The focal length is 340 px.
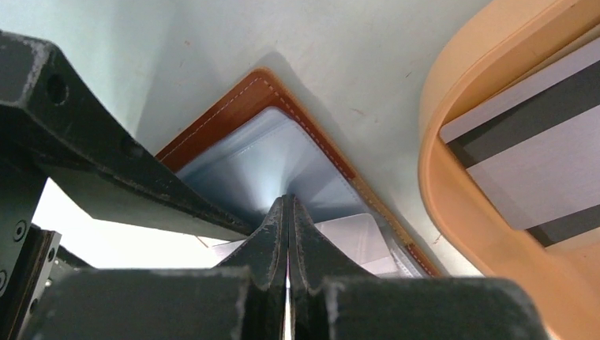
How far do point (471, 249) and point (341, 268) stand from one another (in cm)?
4.6

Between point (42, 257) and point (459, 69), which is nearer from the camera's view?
point (459, 69)

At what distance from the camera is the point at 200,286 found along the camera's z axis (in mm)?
32

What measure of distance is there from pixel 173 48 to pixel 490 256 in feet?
0.441

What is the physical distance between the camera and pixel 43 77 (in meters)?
0.080

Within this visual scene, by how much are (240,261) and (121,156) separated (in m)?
0.061

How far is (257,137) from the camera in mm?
135

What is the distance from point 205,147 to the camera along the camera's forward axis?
0.149 m

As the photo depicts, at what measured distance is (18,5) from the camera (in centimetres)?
13.9

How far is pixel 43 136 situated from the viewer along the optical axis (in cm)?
8.7

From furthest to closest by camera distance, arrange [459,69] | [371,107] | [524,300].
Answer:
[371,107]
[459,69]
[524,300]

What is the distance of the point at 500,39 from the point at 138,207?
127 mm

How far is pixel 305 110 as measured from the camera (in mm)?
133

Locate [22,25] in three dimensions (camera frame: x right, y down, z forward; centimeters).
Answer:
(-12.2, -6.3, 14.4)

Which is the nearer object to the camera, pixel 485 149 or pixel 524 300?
pixel 524 300

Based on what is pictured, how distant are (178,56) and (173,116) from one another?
0.029 meters

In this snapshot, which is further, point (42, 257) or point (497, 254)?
point (42, 257)

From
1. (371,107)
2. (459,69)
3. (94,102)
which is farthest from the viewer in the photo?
(371,107)

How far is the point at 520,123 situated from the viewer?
4.29 inches

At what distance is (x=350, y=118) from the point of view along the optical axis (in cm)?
13.1

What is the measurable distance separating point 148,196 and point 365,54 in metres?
0.091

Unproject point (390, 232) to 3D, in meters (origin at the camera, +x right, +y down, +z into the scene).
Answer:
(0.039, 0.027, 0.148)

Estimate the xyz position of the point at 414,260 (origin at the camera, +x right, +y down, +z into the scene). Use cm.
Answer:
(5.2, 4.1, 15.5)
